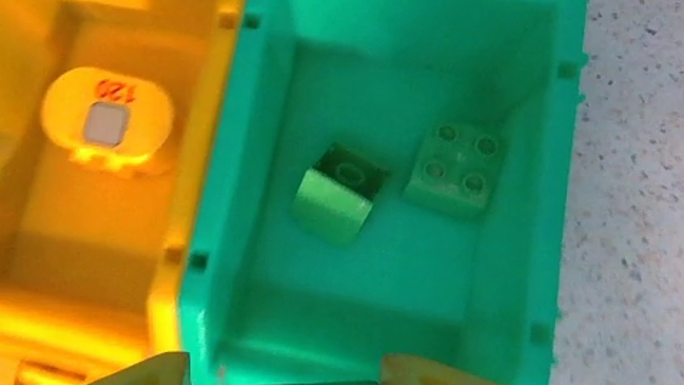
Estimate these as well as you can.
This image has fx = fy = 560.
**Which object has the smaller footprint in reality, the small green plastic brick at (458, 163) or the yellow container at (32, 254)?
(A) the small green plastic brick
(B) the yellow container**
A

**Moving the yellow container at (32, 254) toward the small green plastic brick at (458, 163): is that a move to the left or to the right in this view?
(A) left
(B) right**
B

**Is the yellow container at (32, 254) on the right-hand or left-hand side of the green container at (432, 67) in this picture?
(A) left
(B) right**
A

